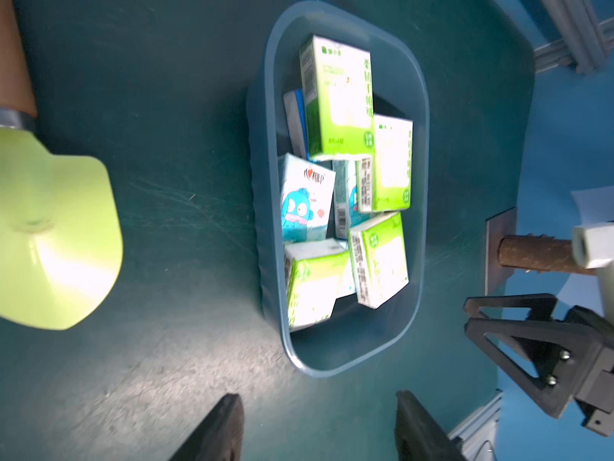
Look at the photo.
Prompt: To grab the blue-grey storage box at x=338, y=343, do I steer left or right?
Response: Right.

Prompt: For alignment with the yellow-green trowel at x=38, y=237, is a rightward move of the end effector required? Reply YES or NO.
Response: NO

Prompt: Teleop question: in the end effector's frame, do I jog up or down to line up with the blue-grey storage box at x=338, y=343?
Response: It's down.

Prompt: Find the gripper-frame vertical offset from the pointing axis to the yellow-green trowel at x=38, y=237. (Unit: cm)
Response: It's 2.8 centimetres up in the gripper's frame.

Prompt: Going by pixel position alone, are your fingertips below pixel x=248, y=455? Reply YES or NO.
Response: NO.

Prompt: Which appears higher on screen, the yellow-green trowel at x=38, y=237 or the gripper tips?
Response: In the image, the yellow-green trowel at x=38, y=237 appears higher than the gripper tips.

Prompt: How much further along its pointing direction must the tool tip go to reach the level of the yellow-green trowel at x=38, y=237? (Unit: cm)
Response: Roughly 6.7 centimetres.

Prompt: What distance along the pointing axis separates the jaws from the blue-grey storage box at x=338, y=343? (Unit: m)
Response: The blue-grey storage box at x=338, y=343: 0.112 metres.

